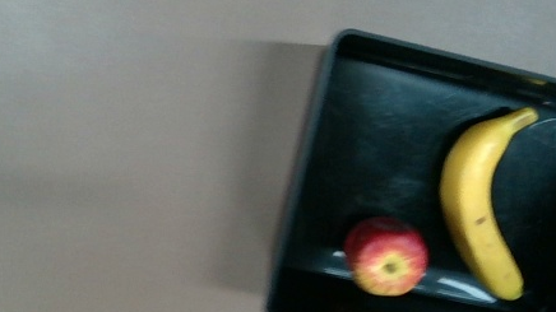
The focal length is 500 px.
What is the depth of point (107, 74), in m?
0.458
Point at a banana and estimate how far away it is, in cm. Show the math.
Pixel: (472, 162)
Opposite edges: (477, 276), (491, 119)
Size in the image = √((491 − 477)² + (276 − 119)²) = 158 px
Actual size ≈ 15.3 cm
Depth = focal length × actual size ÷ size in the image = 500 × 15.3 ÷ 158 = 48.4 cm
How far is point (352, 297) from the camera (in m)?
0.482
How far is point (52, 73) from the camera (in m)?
0.458
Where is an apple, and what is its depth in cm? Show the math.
Pixel: (387, 251)
Opposite edges: (346, 255), (427, 255)
Size in the image = 427 − 346 = 81 px
Actual size ≈ 7.2 cm
Depth = focal length × actual size ÷ size in the image = 500 × 7.2 ÷ 81 = 44.4 cm
